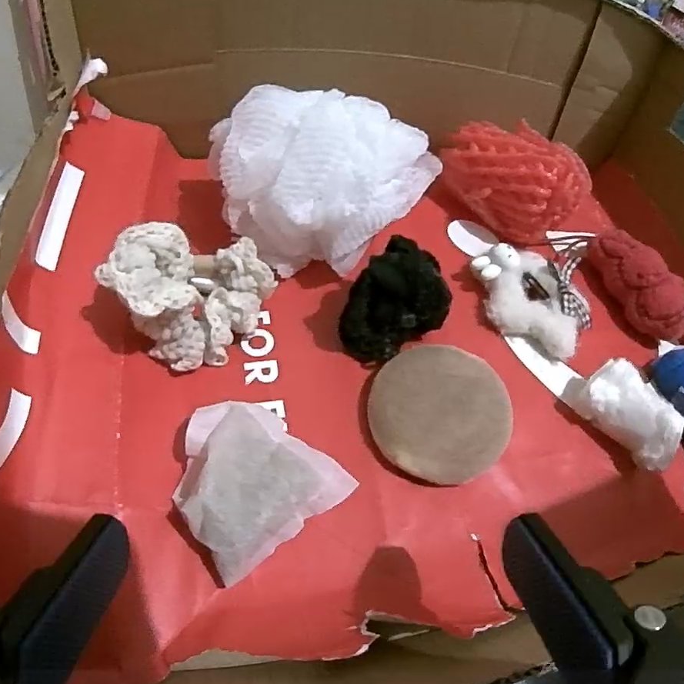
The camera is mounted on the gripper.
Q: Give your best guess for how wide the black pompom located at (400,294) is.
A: 48 millimeters.
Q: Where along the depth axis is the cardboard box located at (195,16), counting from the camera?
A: 167 millimeters.
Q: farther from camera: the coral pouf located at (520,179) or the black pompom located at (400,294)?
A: The coral pouf.
